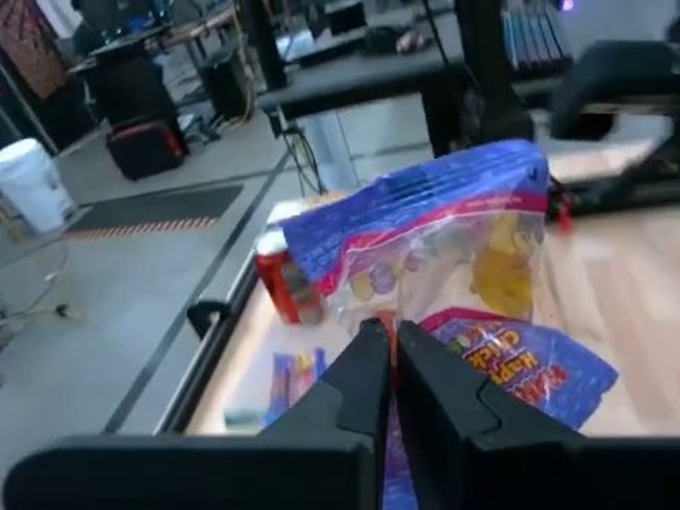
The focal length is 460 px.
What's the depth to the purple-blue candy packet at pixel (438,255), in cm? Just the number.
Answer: 12
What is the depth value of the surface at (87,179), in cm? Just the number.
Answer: 452
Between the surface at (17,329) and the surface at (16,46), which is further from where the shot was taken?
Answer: surface at (16,46)
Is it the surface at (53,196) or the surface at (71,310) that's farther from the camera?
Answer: surface at (53,196)
